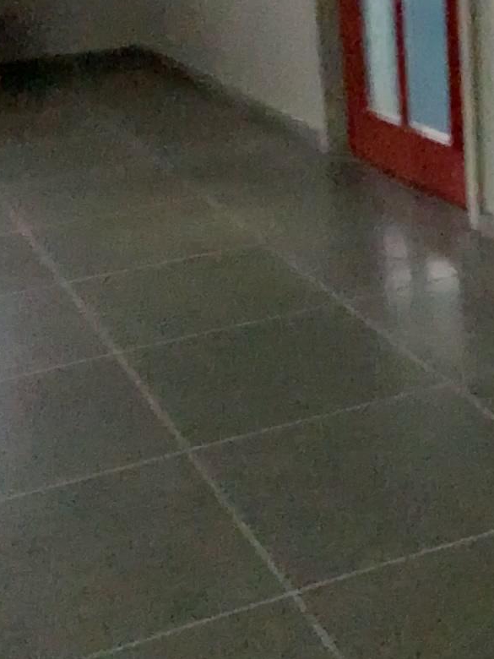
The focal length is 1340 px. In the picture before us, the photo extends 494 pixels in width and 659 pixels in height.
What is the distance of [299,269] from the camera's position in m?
4.23

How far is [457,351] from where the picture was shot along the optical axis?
350 cm

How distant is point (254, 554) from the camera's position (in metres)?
2.70

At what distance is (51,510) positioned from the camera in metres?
2.96

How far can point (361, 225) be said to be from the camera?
460cm

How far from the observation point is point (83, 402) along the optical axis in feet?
11.4

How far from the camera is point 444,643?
2353mm

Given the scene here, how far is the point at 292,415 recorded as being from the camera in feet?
10.7
